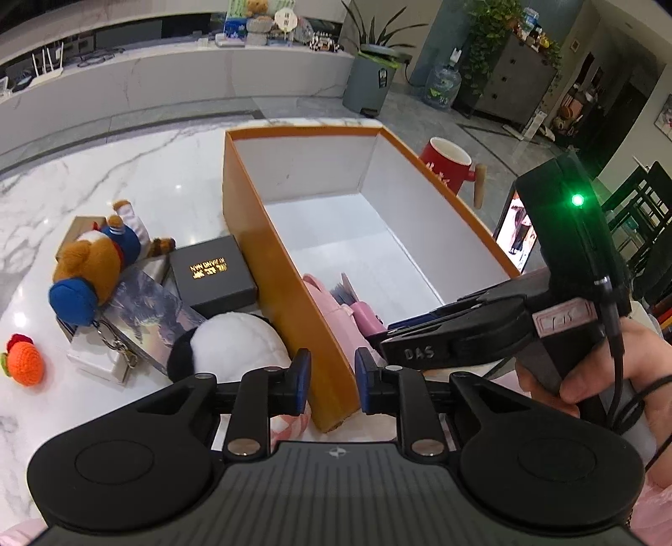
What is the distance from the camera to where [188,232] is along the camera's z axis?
0.337 meters

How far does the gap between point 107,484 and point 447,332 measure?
0.451 ft

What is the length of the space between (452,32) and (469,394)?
2688mm

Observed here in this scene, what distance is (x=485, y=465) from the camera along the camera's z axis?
50mm

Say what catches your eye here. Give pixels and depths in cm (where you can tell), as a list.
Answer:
- crocheted orange (25, 363)
- marble table (126, 168): 37.5 cm
- teddy bear (101, 256): 18.6 cm
- panda plush (235, 340): 19.4 cm

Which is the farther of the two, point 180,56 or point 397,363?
point 180,56

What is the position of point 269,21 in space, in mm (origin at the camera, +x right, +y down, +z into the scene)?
(-359, -1378, 1216)

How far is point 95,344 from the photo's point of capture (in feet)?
0.666

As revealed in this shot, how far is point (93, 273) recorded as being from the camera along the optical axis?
0.178m

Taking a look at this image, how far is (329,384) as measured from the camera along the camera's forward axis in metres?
0.195

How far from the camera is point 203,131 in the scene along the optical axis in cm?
47.5

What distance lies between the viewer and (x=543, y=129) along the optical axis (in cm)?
280.8

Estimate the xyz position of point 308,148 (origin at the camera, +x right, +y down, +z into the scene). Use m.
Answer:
(-0.034, -0.159, 0.353)

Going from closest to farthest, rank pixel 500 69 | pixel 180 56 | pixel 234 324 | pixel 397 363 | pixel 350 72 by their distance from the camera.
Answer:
pixel 397 363 < pixel 234 324 < pixel 180 56 < pixel 350 72 < pixel 500 69

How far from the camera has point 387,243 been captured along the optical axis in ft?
1.331

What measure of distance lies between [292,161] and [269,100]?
1.442 m

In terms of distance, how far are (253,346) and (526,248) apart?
1.160 feet

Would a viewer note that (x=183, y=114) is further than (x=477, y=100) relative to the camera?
No
